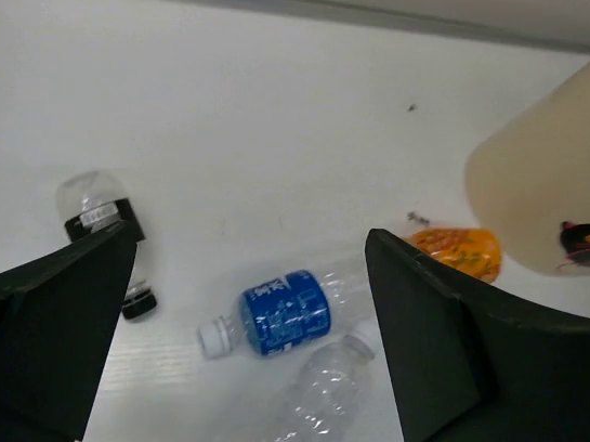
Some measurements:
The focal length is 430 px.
How far must the jaws travel forward to reach the level of the plastic bottle near x=316, y=408 (centimetres)? Number only.
=> 0.8
Should the TCP slide left or right to align with the blue label near x=285, y=311?
=> right
my fingertips and the white cap near x=213, y=334, less than 10 cm apart?
=> no
does the tool need to go right to center on the plastic bottle near x=316, y=408
=> yes
